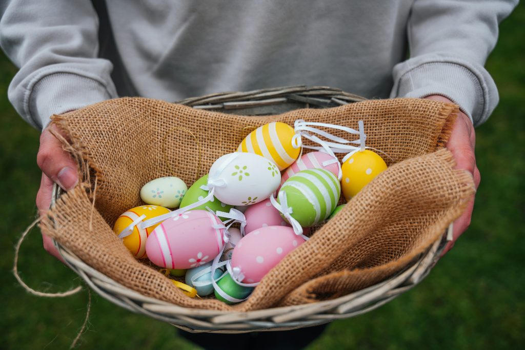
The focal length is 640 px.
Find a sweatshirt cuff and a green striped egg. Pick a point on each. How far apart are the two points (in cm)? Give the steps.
Sweatshirt cuff: pixel (450, 86), depth ~ 60.6 cm
Green striped egg: pixel (311, 195), depth ~ 55.6 cm
Difference across the image ~ 16.9 cm
Depth difference = 60.6 - 55.6 = 5.0 cm
Distance = sqrt(difference across the image**2 + depth difference**2) = sqrt(16.9**2 + 5.0**2) = 17.6 cm
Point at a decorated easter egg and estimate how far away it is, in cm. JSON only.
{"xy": [186, 240], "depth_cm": 54.1}
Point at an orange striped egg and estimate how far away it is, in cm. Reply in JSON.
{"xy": [271, 144], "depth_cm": 60.1}
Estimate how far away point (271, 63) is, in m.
0.672
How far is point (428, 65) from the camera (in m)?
0.623
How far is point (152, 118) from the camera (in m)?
0.616
